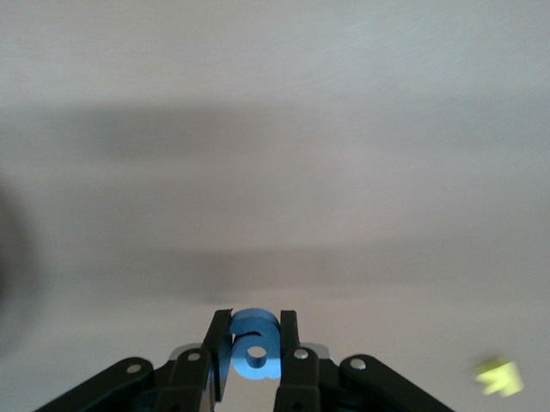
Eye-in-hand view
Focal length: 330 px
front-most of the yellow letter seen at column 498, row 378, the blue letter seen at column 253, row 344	The blue letter
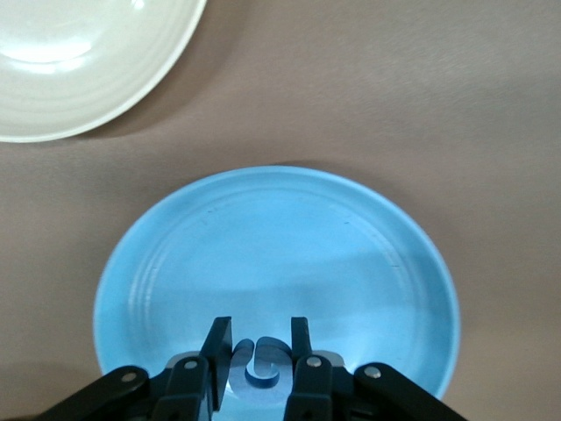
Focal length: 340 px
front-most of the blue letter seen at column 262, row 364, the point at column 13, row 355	The blue letter seen at column 262, row 364
